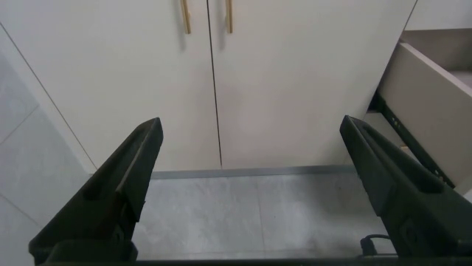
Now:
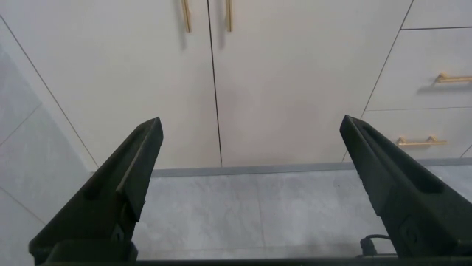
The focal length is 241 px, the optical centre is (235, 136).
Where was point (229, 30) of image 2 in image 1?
[230, 32]
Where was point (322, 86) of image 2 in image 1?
[323, 87]
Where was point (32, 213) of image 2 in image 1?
[29, 216]
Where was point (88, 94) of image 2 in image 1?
[87, 96]
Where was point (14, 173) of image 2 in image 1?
[10, 176]
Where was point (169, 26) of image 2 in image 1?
[168, 27]
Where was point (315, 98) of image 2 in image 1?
[316, 100]
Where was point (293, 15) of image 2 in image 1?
[294, 15]
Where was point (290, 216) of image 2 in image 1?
[290, 219]
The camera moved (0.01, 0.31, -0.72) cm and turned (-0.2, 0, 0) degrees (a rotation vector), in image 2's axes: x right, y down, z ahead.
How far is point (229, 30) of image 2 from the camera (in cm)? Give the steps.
Same point in image 1: (230, 32)
Lens distortion: small
Corrected for the turn = (230, 32) rotated by (0.2, 0, 0) degrees = (230, 31)
Disparity in x = 230 - 229 = 1 px, too small to triangulate
Depth ~ 48.3 cm
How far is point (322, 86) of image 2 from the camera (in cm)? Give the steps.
Same point in image 1: (323, 87)
Lens distortion: small
Corrected for the turn = (323, 87) rotated by (0.2, 0, 0) degrees = (323, 86)
Disparity in x = 323 - 322 = 1 px, too small to triangulate
Depth ~ 61.9 cm
